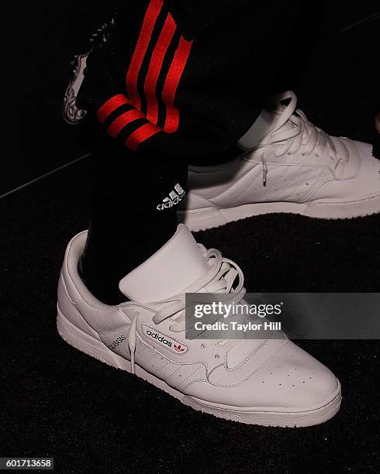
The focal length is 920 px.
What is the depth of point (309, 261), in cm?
101.1
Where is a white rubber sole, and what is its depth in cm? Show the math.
Pixel: (196, 403)
Endpoints: (59, 333), (329, 419)
Size in pixels = sqrt((329 - 59)**2 + (419 - 333)**2) = 283 px
Actual size ~ 26.2 cm
Distance = focal length * actual size / size in pixels = 920 * 26.2 / 283 = 85.2 cm
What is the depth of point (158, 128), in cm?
72.8
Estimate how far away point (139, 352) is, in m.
0.862
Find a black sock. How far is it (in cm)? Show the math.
Pixel: (127, 215)
Endpoints: (101, 300), (146, 156)
Size in pixels = sqrt((146 - 101)**2 + (300 - 156)**2) = 151 px
Actual size ~ 13.3 cm
Distance = focal length * actual size / size in pixels = 920 * 13.3 / 151 = 81.0 cm
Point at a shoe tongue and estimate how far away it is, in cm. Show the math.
Pixel: (167, 269)
Endpoints: (129, 297), (198, 246)
Size in pixels = sqrt((198 - 129)**2 + (297 - 246)**2) = 86 px
Actual size ~ 7.7 cm
Distance = focal length * actual size / size in pixels = 920 * 7.7 / 86 = 82.4 cm
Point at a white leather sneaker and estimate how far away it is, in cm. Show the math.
Pixel: (192, 362)
Endpoints: (62, 271), (334, 413)
Size in pixels = sqrt((334 - 62)**2 + (413 - 271)**2) = 307 px
Actual size ~ 27.9 cm
Distance = focal length * actual size / size in pixels = 920 * 27.9 / 307 = 83.6 cm
